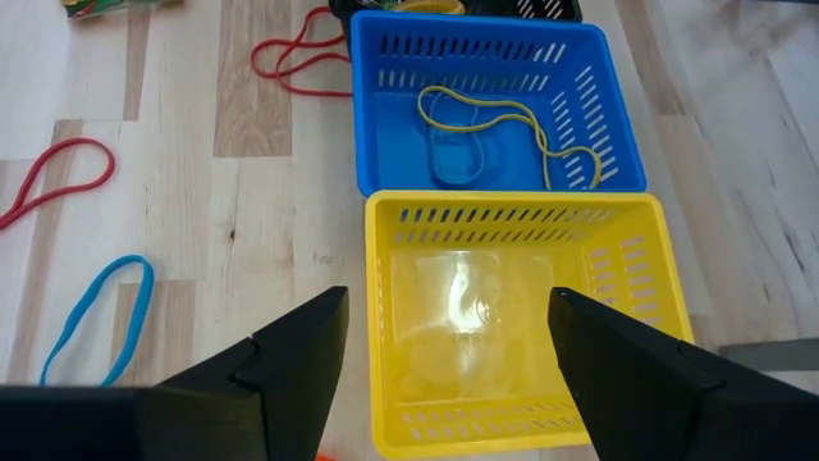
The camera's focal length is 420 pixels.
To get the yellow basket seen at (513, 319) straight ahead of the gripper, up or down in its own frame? Down.
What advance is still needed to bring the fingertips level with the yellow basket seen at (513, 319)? Roughly 11.3 centimetres.
